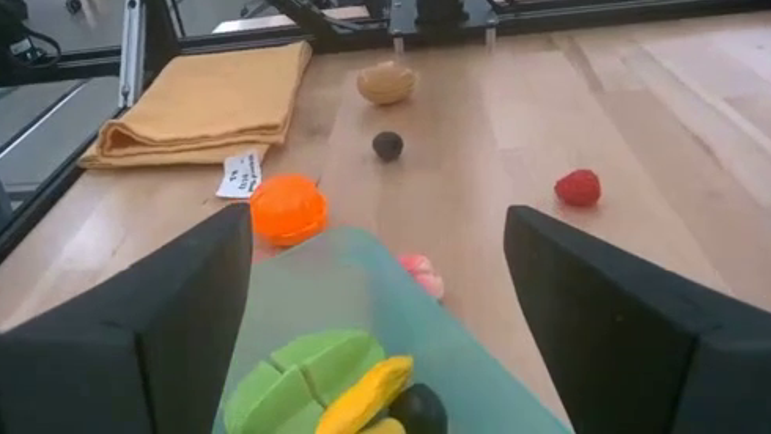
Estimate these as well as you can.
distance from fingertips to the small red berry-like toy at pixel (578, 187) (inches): 10.3
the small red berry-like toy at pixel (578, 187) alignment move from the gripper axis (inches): right 5.7 / down 3.3
